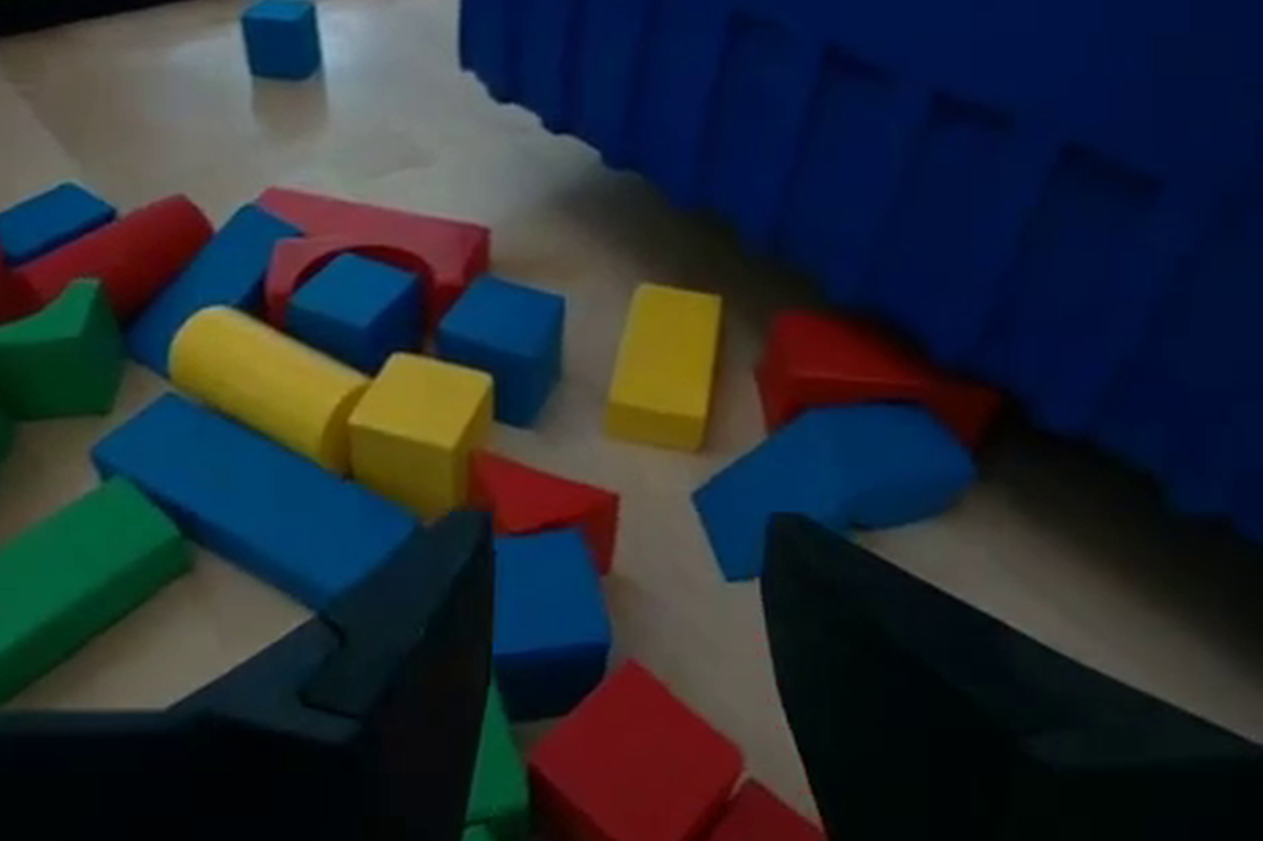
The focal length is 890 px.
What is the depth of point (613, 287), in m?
0.325
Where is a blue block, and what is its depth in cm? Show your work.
Location: (259, 504)
Opposite edges: (218, 553), (277, 446)
Apparent size = sqrt((277 - 218)^2 + (553 - 446)^2) = 122 px
Real size: about 3.1 cm
Distance = focal length * real size / apparent size = 890 * 3.1 / 122 = 22.6 cm
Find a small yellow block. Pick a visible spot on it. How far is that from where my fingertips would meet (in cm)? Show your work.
Where the fingertips would meet: at (629, 546), depth: about 10.9 cm
Small yellow block: at (423, 409), depth: about 23.0 cm
Ahead = object depth - fingertip depth = 23.0 - 10.9 = 12.1 cm
Right of the fingertips: about -4.2 cm
Down from the fingertips: about -1.5 cm
Total distance = sqrt(ahead^2 + right^2 + down^2) = sqrt(12.1^2 + (-4.2)^2 + (-1.5)^2) = 12.9 cm
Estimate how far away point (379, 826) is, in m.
0.062
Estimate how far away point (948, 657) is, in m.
0.069
